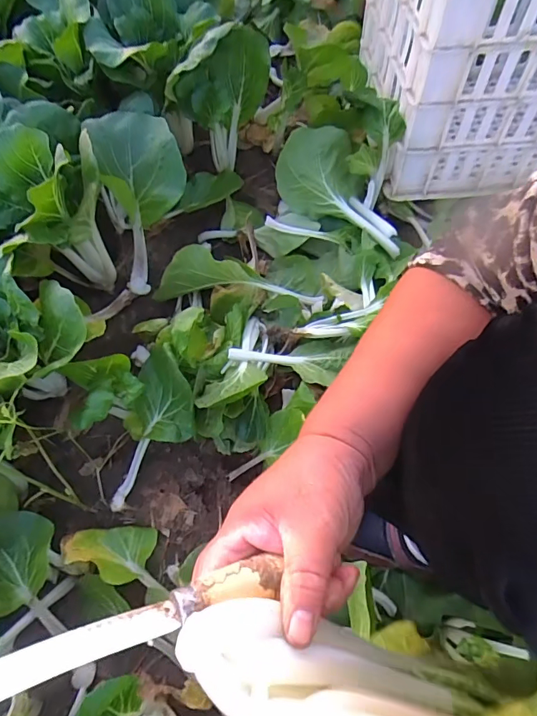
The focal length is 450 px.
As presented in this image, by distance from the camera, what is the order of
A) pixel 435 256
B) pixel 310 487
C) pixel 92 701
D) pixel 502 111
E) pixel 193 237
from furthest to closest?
pixel 193 237 > pixel 502 111 > pixel 92 701 > pixel 435 256 > pixel 310 487

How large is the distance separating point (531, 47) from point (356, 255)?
11.79 inches

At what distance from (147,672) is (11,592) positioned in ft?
0.570

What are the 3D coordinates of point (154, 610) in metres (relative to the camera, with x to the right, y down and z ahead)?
(-0.053, 0.118, 0.211)

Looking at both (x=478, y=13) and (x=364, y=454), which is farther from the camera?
(x=478, y=13)

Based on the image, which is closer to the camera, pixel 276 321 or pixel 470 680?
pixel 470 680

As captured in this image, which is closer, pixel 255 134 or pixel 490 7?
pixel 490 7

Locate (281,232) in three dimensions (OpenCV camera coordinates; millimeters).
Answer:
(20, -191, 683)

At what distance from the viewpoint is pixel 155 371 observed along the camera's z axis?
547 millimetres

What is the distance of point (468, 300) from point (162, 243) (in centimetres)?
55.7

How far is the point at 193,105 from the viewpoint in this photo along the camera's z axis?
2.060 feet

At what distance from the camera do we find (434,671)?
265 mm

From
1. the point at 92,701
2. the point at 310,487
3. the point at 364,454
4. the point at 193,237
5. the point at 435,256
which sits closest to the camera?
the point at 310,487

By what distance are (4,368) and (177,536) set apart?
28.5 cm

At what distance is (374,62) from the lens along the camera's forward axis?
0.731 metres

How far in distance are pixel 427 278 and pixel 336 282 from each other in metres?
0.306

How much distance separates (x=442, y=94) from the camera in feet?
1.825

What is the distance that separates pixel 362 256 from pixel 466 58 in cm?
25.0

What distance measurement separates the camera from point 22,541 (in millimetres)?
499

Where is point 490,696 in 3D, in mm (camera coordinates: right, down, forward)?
(126, 192, 258)

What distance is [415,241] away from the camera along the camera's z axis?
0.740 metres

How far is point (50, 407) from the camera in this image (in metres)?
0.625

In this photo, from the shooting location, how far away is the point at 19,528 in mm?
502
